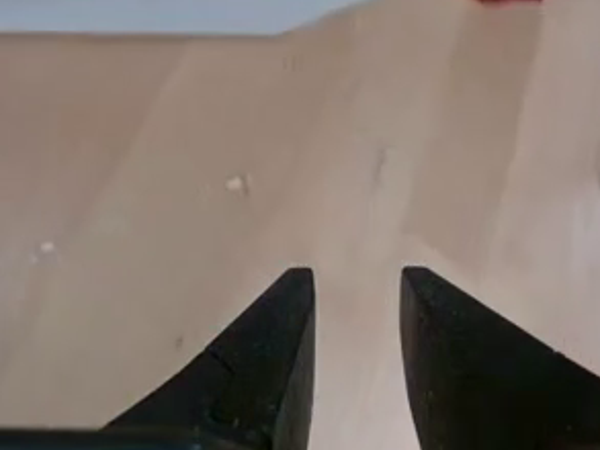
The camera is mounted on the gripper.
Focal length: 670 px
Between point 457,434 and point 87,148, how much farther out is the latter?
About 8.8 cm.

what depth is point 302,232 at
I'd say 20.5 cm.

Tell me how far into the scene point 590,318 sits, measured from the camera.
It's about 29.5 cm away.

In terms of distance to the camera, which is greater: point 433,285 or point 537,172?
Point 537,172, by depth.

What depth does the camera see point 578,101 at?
I'd say 31.6 cm.

